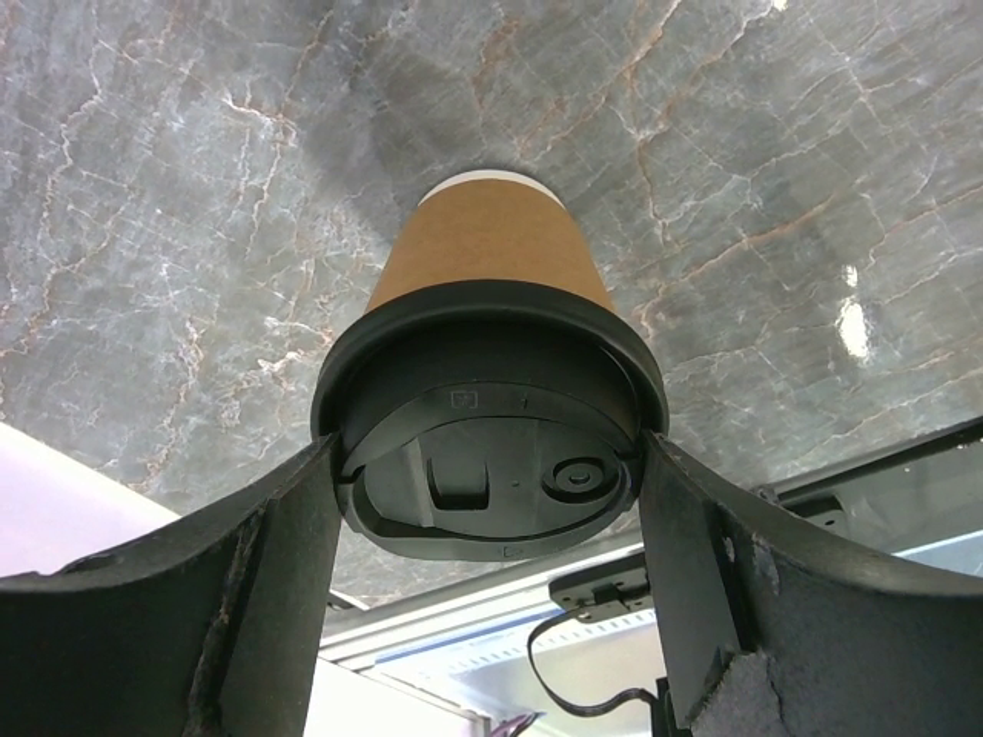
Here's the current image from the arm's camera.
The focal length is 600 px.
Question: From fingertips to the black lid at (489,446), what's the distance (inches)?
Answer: 0.6 inches.

